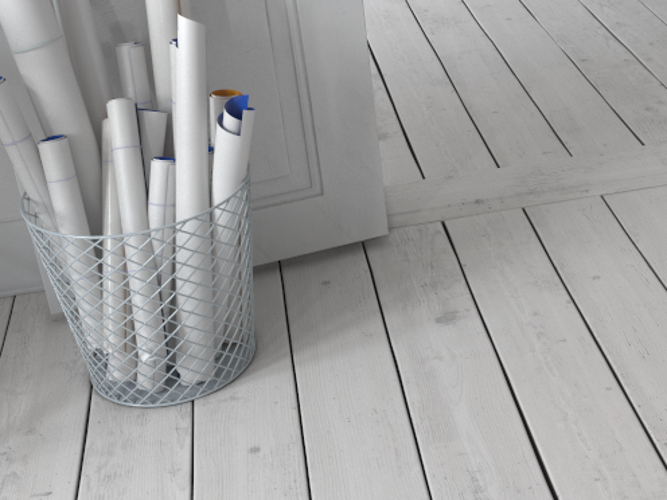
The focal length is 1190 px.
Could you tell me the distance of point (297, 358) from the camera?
7.01 feet

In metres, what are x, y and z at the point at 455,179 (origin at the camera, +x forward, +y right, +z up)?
(2.68, 0.27, 0.16)

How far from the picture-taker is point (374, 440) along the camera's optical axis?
1908 millimetres

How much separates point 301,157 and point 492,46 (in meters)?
1.28

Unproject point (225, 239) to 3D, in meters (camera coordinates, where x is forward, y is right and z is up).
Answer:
(2.02, -0.18, 0.02)

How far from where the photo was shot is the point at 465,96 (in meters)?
3.12

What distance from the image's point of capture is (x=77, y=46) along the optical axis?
2043mm

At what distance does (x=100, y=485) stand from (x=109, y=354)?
0.22 metres

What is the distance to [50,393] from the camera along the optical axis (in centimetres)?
214

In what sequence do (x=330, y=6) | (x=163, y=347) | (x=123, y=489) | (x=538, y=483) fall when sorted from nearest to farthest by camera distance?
(x=538, y=483) < (x=123, y=489) < (x=163, y=347) < (x=330, y=6)

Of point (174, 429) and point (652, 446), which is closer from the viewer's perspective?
point (652, 446)

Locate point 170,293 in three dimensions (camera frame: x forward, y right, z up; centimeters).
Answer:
(205, -27, -7)

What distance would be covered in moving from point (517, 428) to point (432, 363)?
0.77 ft

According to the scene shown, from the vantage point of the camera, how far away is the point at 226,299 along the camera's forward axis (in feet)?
6.59

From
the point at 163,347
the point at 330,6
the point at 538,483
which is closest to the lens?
the point at 538,483

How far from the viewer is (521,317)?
84.9 inches

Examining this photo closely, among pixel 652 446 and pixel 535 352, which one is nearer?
pixel 652 446

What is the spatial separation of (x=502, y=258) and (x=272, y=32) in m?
0.63

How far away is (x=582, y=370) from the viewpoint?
1.99 metres

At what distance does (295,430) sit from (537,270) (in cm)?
61

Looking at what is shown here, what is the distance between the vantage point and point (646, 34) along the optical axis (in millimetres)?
3356

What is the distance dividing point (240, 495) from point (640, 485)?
60cm

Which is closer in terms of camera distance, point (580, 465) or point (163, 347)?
point (580, 465)
